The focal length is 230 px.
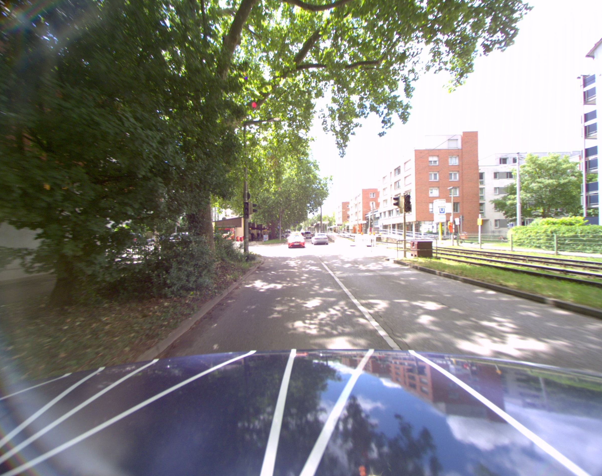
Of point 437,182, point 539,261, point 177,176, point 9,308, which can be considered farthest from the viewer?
point 437,182

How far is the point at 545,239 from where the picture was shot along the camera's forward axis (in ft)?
43.4

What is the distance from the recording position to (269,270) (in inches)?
407

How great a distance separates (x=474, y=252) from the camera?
16363 millimetres

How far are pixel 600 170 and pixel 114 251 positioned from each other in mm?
28149

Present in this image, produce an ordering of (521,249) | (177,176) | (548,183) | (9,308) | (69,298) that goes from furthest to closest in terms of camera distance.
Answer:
(548,183) > (521,249) > (9,308) > (69,298) > (177,176)

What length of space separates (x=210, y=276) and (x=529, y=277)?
10.2 meters

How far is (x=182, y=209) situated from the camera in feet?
14.0

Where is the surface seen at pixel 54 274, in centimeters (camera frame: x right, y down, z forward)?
(-380, 56, 341)

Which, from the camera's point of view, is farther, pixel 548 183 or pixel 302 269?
pixel 548 183

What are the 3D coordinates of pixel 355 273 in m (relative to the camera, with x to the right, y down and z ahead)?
(2.01, 1.34, 8.74)

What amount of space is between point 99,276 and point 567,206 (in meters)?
47.0

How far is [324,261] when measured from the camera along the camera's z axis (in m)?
12.5

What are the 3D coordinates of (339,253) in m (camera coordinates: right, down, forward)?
(2.68, 1.11, 16.15)

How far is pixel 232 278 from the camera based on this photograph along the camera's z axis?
718 centimetres

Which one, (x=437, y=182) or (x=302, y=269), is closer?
(x=302, y=269)

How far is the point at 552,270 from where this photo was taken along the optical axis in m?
9.50

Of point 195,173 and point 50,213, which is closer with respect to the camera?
point 50,213

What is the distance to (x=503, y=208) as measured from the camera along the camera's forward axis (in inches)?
1433

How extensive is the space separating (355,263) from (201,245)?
749 cm

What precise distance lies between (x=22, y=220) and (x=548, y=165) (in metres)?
48.5

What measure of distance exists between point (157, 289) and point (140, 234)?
155 centimetres

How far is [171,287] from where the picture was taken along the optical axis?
15.7 feet
